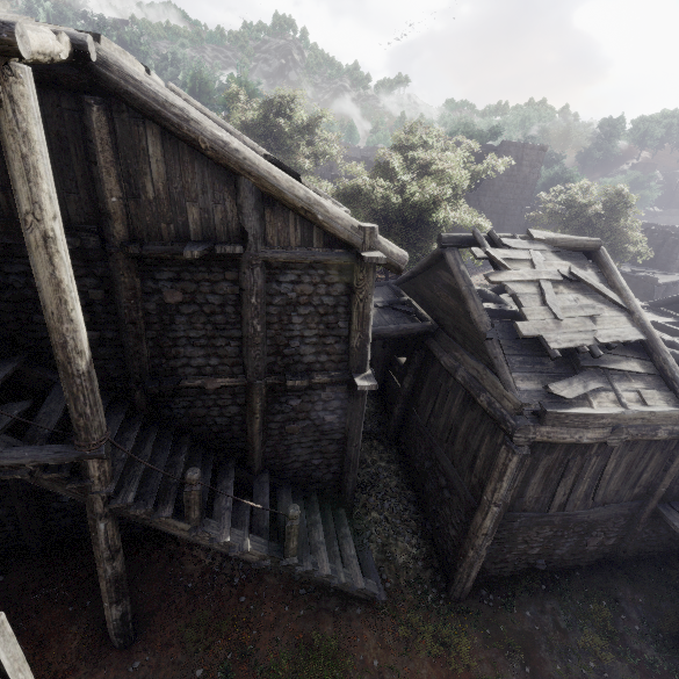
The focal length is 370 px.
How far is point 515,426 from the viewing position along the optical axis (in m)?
8.06

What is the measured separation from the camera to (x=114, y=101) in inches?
233

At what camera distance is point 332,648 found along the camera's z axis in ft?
26.7

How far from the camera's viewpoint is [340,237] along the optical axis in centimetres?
756

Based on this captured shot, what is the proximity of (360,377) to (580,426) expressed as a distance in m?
5.04

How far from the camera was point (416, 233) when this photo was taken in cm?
1718

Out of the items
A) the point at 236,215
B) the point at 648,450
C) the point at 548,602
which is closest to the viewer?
the point at 236,215

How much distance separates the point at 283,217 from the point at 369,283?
2.27 meters

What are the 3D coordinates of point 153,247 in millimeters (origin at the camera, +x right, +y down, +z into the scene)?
(-3470, -1725, 6890)

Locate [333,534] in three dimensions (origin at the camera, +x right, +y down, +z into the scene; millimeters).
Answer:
(-150, 5042, 9787)

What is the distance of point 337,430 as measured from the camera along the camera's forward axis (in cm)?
974

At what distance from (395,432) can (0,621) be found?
10849 mm

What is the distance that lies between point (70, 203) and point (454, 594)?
12007mm

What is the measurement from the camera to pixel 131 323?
7.36 m

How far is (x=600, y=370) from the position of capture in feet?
30.2

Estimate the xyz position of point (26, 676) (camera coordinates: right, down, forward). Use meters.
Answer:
(-3.84, 4.12, 4.67)

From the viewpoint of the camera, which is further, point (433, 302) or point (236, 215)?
point (433, 302)

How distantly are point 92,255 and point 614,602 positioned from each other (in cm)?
1499

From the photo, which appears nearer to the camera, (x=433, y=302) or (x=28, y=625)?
(x=28, y=625)

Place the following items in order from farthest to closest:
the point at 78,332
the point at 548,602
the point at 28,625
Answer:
1. the point at 548,602
2. the point at 28,625
3. the point at 78,332

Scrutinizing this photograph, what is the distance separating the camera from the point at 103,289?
709 centimetres

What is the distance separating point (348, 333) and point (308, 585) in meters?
6.43

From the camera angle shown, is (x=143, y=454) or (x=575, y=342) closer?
(x=143, y=454)
